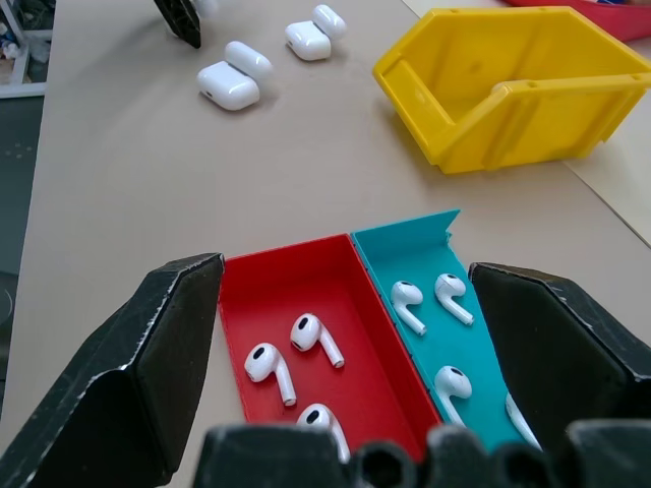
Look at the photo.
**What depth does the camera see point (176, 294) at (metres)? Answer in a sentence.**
From the lens, point (176, 294) is about 0.069 m away.

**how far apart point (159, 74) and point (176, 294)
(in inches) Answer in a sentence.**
Point (159, 74) and point (176, 294) sit about 13.7 in from each other.

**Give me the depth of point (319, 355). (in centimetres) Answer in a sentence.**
Along the camera's viewing axis, point (319, 355) is 20.4 cm out.

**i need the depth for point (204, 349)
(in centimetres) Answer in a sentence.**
In camera coordinates, point (204, 349) has a depth of 8.4 cm.

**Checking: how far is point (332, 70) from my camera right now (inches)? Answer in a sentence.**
The camera is separated from point (332, 70) by 15.3 in.

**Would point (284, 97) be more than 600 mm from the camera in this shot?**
No.

